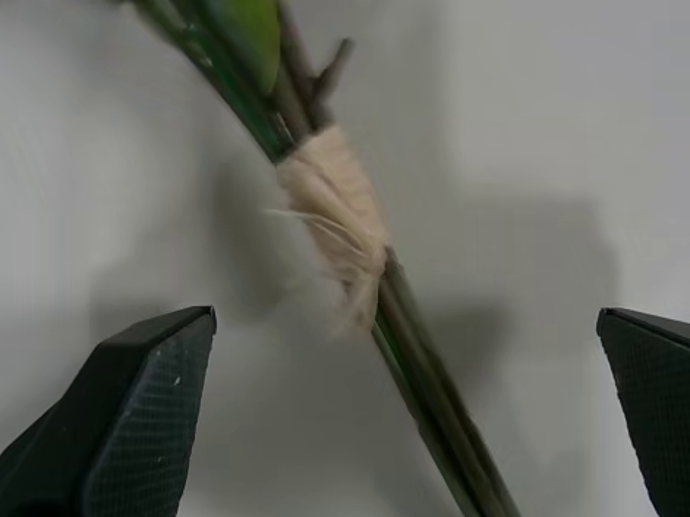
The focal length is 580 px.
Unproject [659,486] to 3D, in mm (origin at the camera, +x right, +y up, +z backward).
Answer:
(47, -34, -81)

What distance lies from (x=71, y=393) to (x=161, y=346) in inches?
0.50

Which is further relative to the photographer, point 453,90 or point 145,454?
point 453,90

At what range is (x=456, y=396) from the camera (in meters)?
0.10

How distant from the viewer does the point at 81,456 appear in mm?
61

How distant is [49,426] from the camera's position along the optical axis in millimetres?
64

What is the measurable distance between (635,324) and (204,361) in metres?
0.07

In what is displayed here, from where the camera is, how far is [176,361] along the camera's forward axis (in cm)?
8.3

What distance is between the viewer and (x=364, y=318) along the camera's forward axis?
94 mm

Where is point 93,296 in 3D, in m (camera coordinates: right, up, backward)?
(-0.048, -0.007, -0.112)

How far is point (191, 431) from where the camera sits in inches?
3.57

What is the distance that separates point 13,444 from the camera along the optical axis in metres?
0.06

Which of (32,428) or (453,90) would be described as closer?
(32,428)

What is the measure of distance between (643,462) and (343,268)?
5.6 cm

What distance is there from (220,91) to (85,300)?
50 millimetres

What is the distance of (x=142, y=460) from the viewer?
72 mm

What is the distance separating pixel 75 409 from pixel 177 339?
1.9 centimetres

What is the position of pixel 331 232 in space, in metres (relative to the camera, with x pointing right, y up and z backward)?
(-0.002, 0.004, -0.090)

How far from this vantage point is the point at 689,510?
74 mm

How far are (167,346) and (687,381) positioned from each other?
0.07 meters
